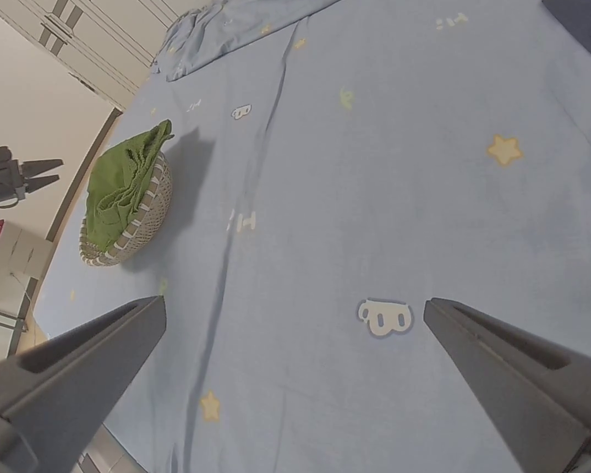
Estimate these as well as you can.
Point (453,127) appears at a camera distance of 10.8 in.
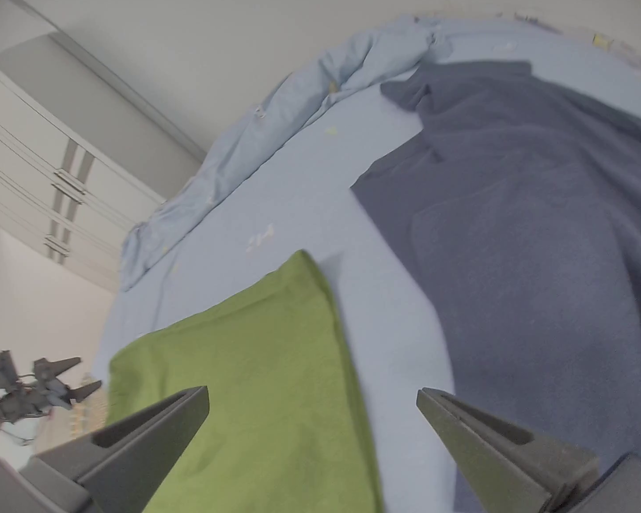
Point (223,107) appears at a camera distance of 47.3 in.
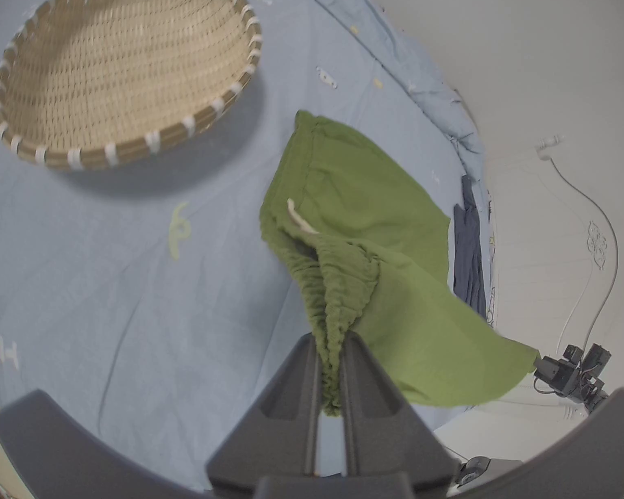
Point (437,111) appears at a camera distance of 21.7 in.
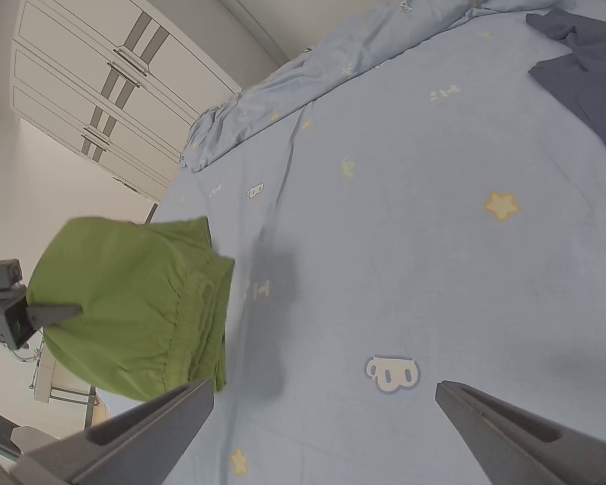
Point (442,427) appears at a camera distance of 5.7 in.
